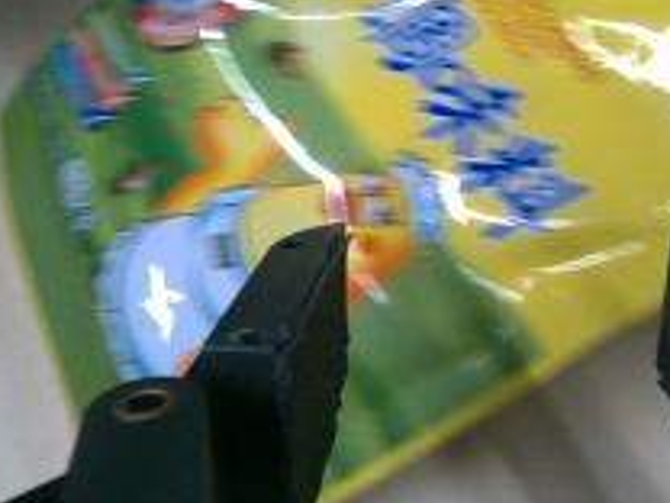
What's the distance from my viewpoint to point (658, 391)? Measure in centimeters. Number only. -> 14.3
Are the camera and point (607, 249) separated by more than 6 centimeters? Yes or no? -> yes
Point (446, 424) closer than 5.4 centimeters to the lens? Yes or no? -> no
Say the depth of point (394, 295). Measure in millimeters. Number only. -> 135
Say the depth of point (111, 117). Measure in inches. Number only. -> 7.0
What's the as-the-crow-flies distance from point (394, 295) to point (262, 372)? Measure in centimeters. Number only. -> 6.6
